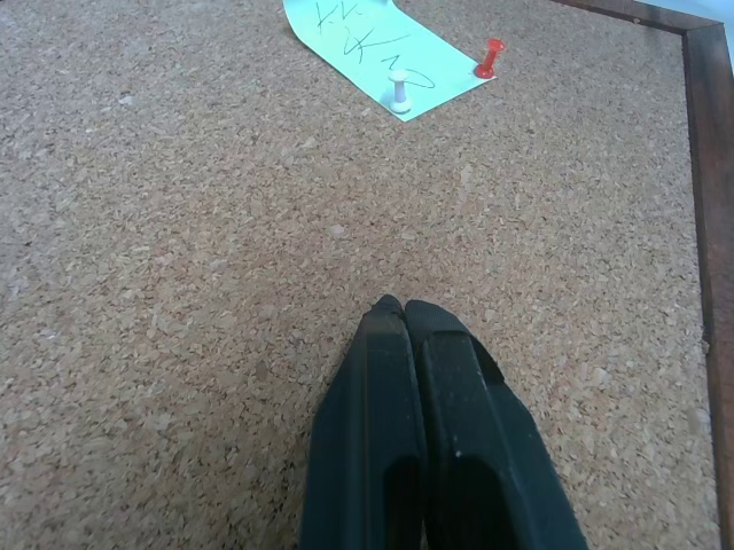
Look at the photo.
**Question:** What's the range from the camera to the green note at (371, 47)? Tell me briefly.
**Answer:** It's 176 millimeters away.

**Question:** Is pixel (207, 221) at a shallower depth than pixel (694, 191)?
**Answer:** Yes.

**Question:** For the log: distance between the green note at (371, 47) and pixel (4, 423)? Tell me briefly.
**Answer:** It's about 165 millimeters.

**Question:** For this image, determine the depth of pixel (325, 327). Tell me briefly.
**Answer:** I'd say 105 millimeters.

